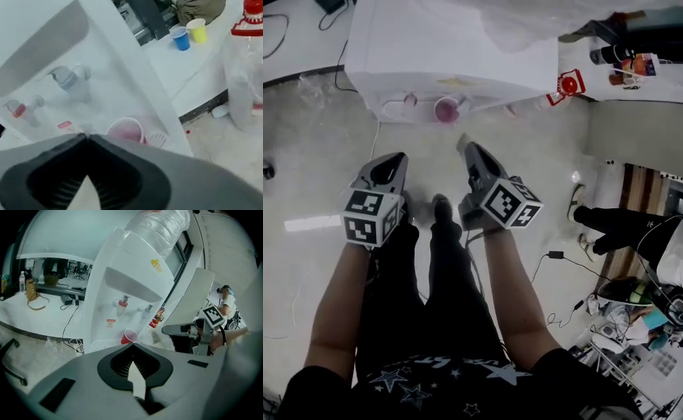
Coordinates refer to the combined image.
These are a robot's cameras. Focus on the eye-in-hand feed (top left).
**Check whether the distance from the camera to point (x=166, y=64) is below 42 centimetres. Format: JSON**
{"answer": false}

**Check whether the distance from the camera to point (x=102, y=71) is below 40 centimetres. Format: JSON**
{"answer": true}

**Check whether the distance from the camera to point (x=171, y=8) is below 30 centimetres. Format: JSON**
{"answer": false}

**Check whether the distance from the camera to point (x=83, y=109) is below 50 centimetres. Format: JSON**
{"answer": true}

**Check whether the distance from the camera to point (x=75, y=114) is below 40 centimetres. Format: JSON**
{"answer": true}

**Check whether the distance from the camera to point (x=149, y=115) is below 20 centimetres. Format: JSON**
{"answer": false}

